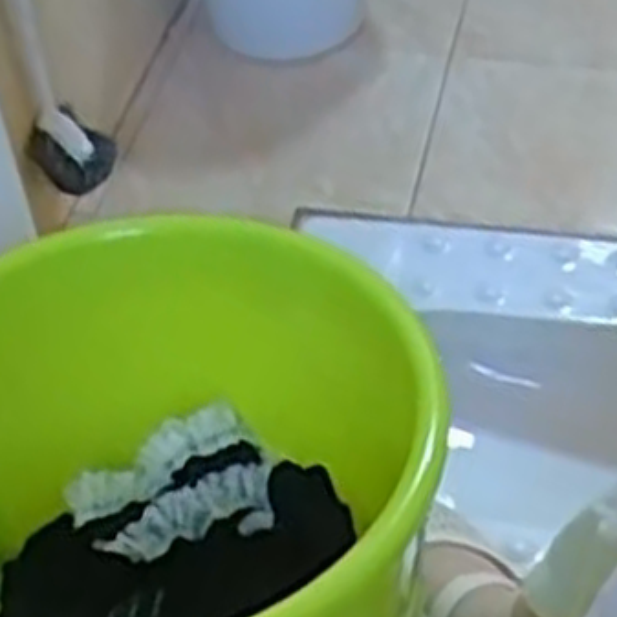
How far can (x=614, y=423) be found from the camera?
117.7 cm

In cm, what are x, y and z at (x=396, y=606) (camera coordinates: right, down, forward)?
(5.2, 17.4, 79.3)

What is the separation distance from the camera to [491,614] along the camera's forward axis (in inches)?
32.87

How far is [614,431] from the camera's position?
1.179 m

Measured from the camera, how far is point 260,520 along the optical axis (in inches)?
34.83

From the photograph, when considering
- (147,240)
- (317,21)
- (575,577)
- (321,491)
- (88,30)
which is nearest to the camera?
(575,577)

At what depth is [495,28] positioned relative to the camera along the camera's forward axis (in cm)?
138.3

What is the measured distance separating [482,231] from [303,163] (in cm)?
18.3

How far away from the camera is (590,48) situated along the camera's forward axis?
1.366 m

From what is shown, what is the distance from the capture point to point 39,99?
115.4 cm

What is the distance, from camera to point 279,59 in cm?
142.3

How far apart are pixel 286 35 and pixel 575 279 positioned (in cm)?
44.8

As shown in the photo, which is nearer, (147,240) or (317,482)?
(147,240)

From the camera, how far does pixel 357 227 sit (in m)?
1.247

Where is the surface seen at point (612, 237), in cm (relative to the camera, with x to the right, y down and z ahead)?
(28.2, -6.6, 121.7)

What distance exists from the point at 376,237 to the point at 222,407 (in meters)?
0.404

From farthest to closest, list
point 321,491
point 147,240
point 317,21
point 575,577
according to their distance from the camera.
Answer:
point 317,21 > point 321,491 > point 147,240 > point 575,577

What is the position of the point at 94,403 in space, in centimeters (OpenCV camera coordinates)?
(-13.8, 6.1, 87.9)

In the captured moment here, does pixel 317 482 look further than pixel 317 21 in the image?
No

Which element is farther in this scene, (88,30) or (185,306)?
(88,30)

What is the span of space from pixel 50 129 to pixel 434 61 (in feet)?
1.366

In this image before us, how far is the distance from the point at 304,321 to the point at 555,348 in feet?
1.354
